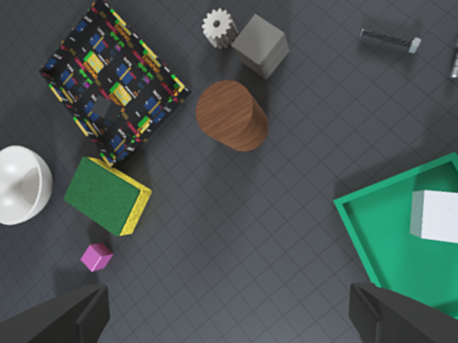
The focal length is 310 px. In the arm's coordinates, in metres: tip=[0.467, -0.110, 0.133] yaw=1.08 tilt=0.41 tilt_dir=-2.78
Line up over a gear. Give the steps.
Gear: at (219, 29)
Spot straight below the gripper: (289, 241)
Gap right in the picture ≈ -0.066 m
Gap up in the picture ≈ 0.228 m
Picture right, in the arm's axes = (cos(yaw), sin(yaw)) = (cos(1.08), sin(1.08)) = (0.471, 0.882)
Picture up, in the arm's axes = (-sin(yaw), cos(yaw)) = (-0.882, 0.471)
Move = gap right × picture right + gap up × picture up = -0.066 × (0.471, 0.882) + 0.228 × (-0.882, 0.471) = (-0.232, 0.049) m
Target = tip + move = (0.467, -0.110) + (-0.232, 0.049) = (0.235, -0.061) m
Length of the move = √((-0.232)² + 0.049²) = 0.237 m
Lined up already (within 0.02 m)? 0.237 ≥ 0.02, so no
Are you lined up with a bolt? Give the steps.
Bolt: at (392, 39)
Spot straight below the gripper: (289, 241)
Gap right in the picture ≈ 0.102 m
Gap up in the picture ≈ 0.193 m
Picture right, in the arm's axes = (cos(yaw), sin(yaw)) = (cos(1.08), sin(1.08)) = (0.471, 0.882)
Picture up, in the arm's axes = (-sin(yaw), cos(yaw)) = (-0.882, 0.471)
Move = gap right × picture right + gap up × picture up = 0.102 × (0.471, 0.882) + 0.193 × (-0.882, 0.471) = (-0.122, 0.181) m
Target = tip + move = (0.467, -0.110) + (-0.122, 0.181) = (0.345, 0.071) m
Length of the move = √((-0.122)² + 0.181²) = 0.218 m
Lined up (within 0.02 m)? 0.218 ≥ 0.02, so no
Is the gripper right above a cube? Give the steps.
Cube: at (261, 47)
Spot straight below the gripper: (289, 241)
Gap right in the picture ≈ -0.017 m
Gap up in the picture ≈ 0.191 m
Picture right, in the arm's axes = (cos(yaw), sin(yaw)) = (cos(1.08), sin(1.08)) = (0.471, 0.882)
Picture up, in the arm's axes = (-sin(yaw), cos(yaw)) = (-0.882, 0.471)
Move = gap right × picture right + gap up × picture up = -0.017 × (0.471, 0.882) + 0.191 × (-0.882, 0.471) = (-0.176, 0.075) m
Target = tip + move = (0.467, -0.110) + (-0.176, 0.075) = (0.291, -0.035) m
Length of the move = √((-0.176)² + 0.075²) = 0.191 m
Lined up (within 0.02 m)? 0.191 ≥ 0.02, so no
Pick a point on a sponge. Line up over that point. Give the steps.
Sponge: at (107, 195)
Spot straight below the gripper: (289, 241)
Gap right in the picture ≈ -0.201 m
Gap up in the picture ≈ 0.048 m
Picture right, in the arm's axes = (cos(yaw), sin(yaw)) = (cos(1.08), sin(1.08)) = (0.471, 0.882)
Picture up, in the arm's axes = (-sin(yaw), cos(yaw)) = (-0.882, 0.471)
Move = gap right × picture right + gap up × picture up = -0.201 × (0.471, 0.882) + 0.048 × (-0.882, 0.471) = (-0.137, -0.155) m
Target = tip + move = (0.467, -0.110) + (-0.137, -0.155) = (0.330, -0.265) m
Length of the move = √((-0.137)² + (-0.155)²) = 0.207 m
Lined up already (within 0.02 m)? 0.207 ≥ 0.02, so no
